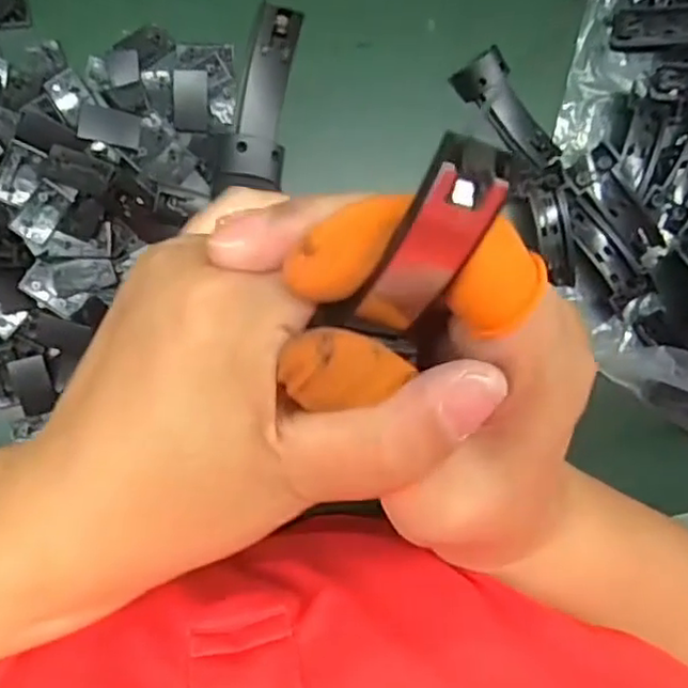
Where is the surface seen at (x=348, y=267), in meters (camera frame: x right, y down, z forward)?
(0.001, -0.016, 0.144)

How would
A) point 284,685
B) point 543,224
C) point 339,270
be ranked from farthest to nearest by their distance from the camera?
point 543,224 > point 284,685 > point 339,270

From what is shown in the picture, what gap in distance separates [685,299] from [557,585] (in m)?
0.194

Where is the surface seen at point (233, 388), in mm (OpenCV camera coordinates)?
(-24, 10, 152)

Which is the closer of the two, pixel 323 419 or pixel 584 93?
pixel 323 419

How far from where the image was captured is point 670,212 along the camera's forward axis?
1.161 ft

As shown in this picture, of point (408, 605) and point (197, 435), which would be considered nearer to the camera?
point (197, 435)

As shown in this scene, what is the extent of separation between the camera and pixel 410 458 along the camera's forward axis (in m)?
0.146

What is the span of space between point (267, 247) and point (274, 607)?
11.3 centimetres

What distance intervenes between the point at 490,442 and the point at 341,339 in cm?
5.1

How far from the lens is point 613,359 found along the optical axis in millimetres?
360

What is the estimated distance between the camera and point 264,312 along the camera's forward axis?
0.152 m

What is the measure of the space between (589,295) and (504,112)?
9.9 cm

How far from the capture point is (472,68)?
334 mm

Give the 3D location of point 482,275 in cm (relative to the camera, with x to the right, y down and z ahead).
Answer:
(3.0, -1.5, 15.2)

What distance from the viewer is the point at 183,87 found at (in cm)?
31.7

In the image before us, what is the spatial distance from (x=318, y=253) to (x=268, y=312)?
0.058 ft

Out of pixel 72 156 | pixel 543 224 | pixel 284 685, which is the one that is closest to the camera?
pixel 284 685

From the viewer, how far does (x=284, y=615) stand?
0.672ft

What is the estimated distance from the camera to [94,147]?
0.300 meters

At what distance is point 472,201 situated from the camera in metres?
0.134

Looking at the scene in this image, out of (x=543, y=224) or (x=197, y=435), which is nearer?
(x=197, y=435)

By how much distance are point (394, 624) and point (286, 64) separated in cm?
18.9
